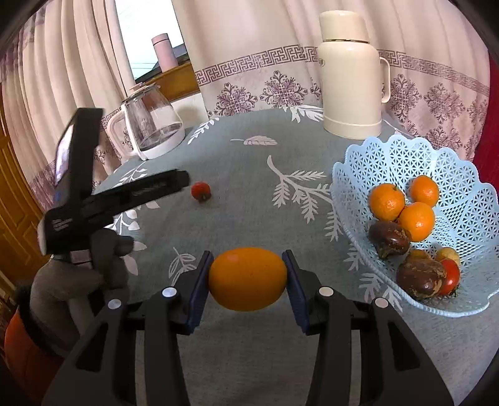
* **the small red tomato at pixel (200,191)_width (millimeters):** 28
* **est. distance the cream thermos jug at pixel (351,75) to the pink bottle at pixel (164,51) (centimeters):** 61.7
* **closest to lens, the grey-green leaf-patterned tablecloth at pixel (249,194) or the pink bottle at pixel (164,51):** grey-green leaf-patterned tablecloth
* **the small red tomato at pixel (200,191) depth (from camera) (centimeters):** 25.5
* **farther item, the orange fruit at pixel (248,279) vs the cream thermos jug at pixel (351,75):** cream thermos jug
